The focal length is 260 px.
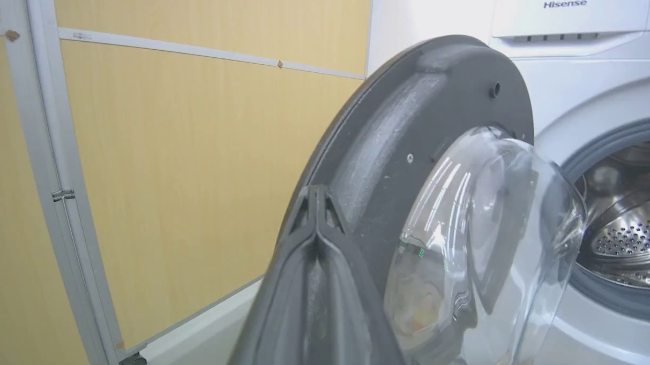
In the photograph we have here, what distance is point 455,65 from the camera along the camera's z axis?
21.2cm

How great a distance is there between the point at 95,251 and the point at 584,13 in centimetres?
115.6

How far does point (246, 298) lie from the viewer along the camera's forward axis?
2.903 feet

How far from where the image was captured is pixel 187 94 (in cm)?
59.4

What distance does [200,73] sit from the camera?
605 millimetres

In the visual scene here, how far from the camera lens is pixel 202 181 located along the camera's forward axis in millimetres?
672

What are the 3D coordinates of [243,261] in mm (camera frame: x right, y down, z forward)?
(-263, 254, 836)

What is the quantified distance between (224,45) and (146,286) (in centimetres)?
61.9

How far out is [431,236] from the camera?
21.3cm

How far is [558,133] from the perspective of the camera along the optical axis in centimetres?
43.7

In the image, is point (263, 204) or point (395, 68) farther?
point (263, 204)

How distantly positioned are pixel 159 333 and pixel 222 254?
24.6 cm

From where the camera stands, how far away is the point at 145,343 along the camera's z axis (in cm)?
64.2

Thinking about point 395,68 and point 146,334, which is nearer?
point 395,68

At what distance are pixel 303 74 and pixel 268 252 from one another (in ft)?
2.033

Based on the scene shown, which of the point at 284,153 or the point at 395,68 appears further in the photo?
the point at 284,153

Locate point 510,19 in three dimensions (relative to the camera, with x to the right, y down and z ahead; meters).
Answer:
(0.452, -0.398, 0.611)

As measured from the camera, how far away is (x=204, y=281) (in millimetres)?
742

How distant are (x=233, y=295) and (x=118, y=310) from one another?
32.5 centimetres

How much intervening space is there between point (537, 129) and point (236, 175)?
69.6 cm

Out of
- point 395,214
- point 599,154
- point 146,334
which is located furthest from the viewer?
point 146,334

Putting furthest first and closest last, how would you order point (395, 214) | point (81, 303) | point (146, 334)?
point (146, 334)
point (81, 303)
point (395, 214)

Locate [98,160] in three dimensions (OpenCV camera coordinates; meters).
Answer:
(-0.441, -0.042, 0.490)
